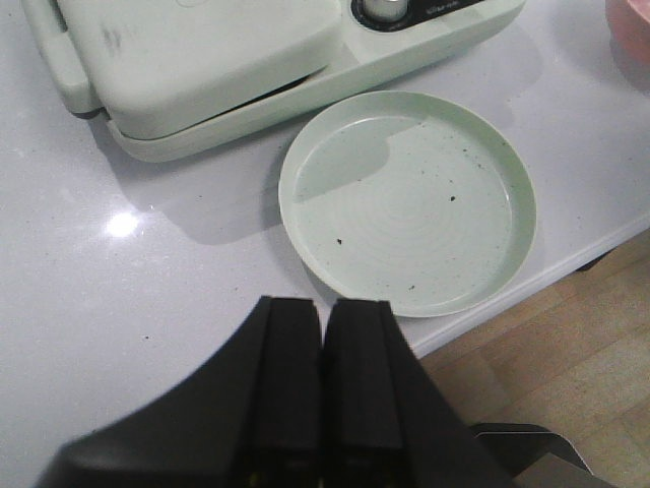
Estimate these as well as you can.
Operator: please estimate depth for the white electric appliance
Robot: approximately 30.0 centimeters
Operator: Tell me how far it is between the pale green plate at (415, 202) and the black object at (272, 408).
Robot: approximately 30.7 centimeters
